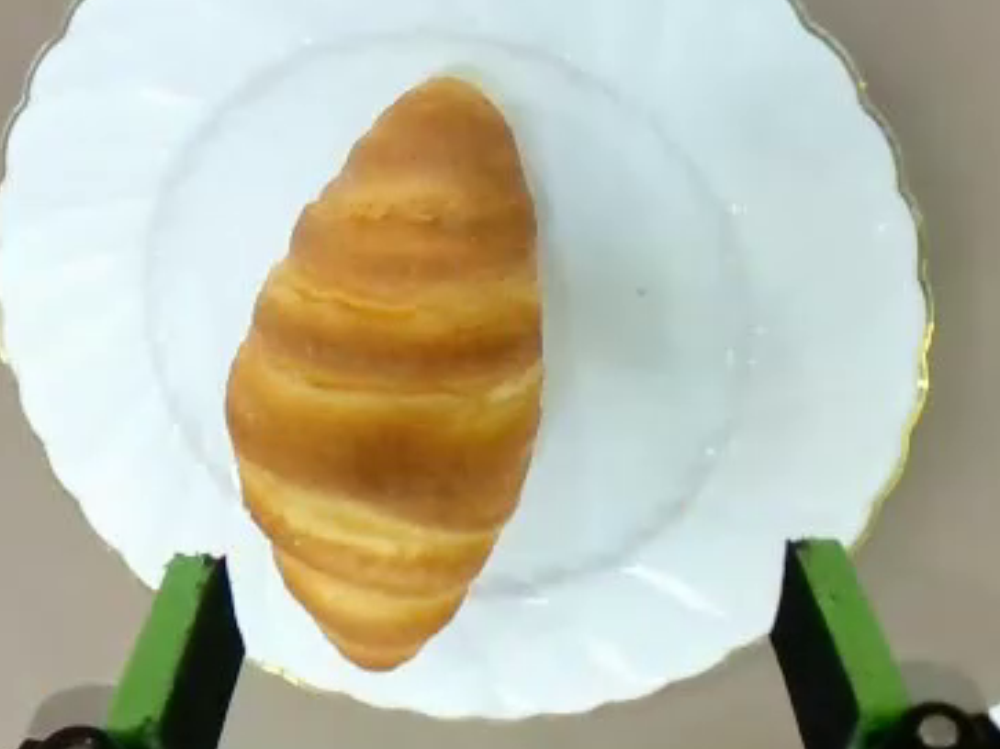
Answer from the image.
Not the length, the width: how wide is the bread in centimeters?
6.4 cm

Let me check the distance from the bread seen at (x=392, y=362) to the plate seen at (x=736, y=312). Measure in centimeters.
7.6 cm

